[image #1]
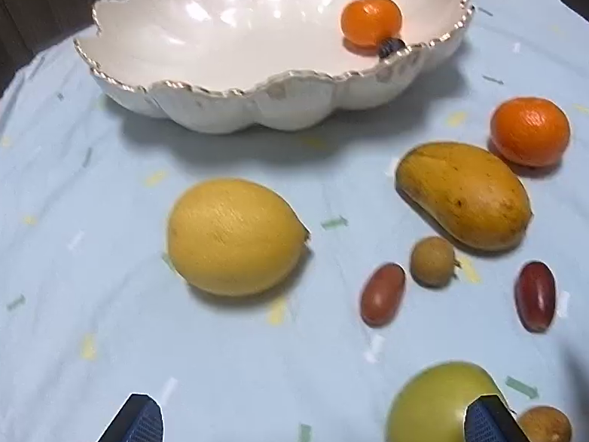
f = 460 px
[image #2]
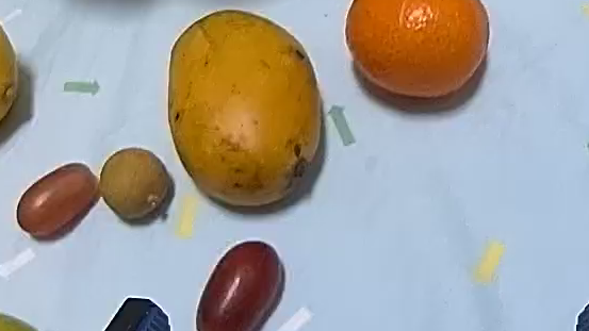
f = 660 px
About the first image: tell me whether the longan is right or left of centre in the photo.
Right.
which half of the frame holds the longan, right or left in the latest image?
Left.
